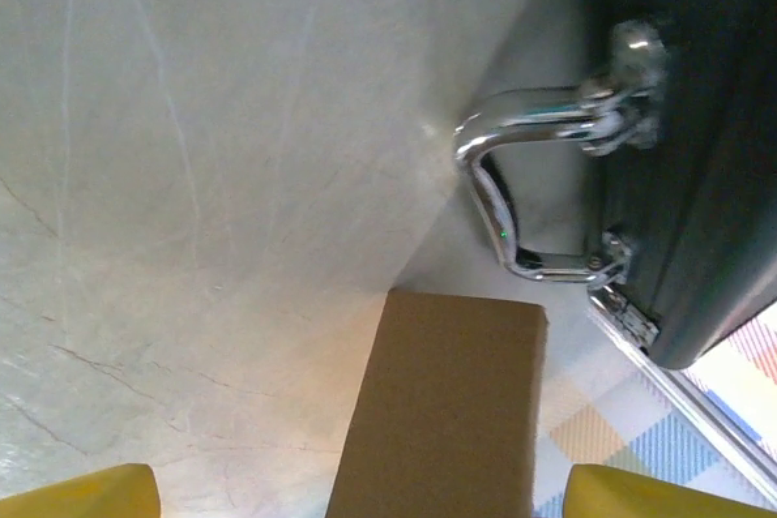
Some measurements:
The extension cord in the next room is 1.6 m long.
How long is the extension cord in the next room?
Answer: 1.6 m
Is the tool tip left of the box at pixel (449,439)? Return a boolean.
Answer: True
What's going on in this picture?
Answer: Two yellow gripper fingers reach in from the bottom edge around a brown box-like object on a scuffed pale surface, with a metal handle on something dark at the upper right and patterned fabric at the lower right.
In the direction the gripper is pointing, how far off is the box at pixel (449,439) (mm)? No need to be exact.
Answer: ~39 mm.
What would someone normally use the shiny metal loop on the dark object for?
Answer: Gripping it to pull or lift.
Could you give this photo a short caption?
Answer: A brown cardboard-like object lies near a dark case with a shiny metal handle.
